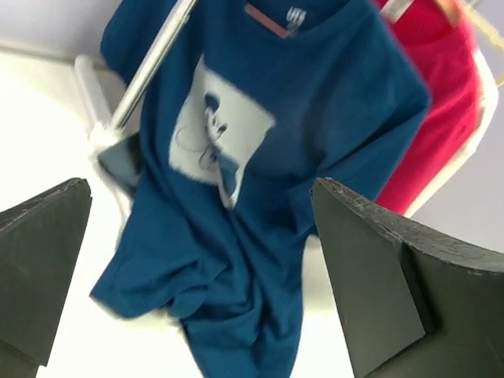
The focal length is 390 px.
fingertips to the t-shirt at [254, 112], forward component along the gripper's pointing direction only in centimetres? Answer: about 29.8 centimeters
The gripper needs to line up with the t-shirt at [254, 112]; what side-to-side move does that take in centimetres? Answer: right 6.1 centimeters
